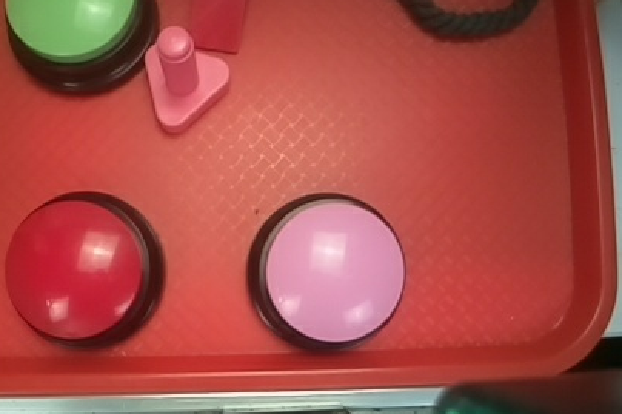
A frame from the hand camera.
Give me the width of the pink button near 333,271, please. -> 7.3 centimeters
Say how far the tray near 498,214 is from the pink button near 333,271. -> 11.6 centimeters
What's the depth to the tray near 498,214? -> 29.4 centimeters
